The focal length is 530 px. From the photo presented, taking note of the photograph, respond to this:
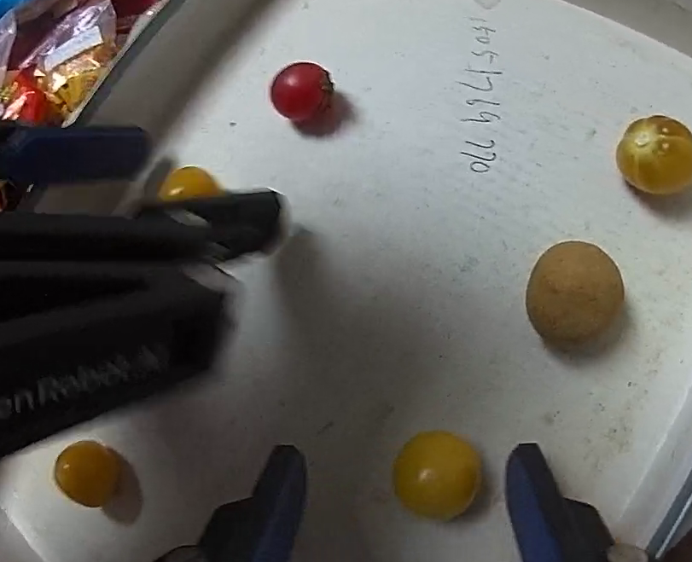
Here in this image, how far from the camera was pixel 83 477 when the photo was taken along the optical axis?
0.463 feet

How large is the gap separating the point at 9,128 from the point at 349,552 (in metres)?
0.159

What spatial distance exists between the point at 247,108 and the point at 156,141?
39mm

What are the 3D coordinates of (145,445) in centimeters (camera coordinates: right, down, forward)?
(-6.6, 5.1, 15.5)

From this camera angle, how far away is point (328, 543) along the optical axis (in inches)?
5.18

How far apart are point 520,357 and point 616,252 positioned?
4.1 cm

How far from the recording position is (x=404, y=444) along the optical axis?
133 millimetres

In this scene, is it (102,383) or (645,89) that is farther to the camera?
(645,89)

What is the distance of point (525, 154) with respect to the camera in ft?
0.478

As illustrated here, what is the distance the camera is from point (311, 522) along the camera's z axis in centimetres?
13.4

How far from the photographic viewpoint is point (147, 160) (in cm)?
18.7

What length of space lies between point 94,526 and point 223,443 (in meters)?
0.065

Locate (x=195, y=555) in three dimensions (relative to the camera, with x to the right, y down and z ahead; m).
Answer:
(-0.025, 0.044, 0.074)

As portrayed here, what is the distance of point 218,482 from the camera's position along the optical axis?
0.145m

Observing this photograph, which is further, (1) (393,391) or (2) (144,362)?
(1) (393,391)

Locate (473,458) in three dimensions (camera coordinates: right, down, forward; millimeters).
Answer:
(29, 41, 115)

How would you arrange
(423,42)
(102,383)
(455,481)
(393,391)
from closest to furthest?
1. (102,383)
2. (455,481)
3. (393,391)
4. (423,42)

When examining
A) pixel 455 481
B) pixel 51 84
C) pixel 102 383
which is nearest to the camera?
pixel 102 383

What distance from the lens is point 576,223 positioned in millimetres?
136

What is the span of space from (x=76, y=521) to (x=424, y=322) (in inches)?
5.59

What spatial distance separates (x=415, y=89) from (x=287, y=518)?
0.132 metres

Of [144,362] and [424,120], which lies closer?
[144,362]

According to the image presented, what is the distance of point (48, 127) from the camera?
0.142m
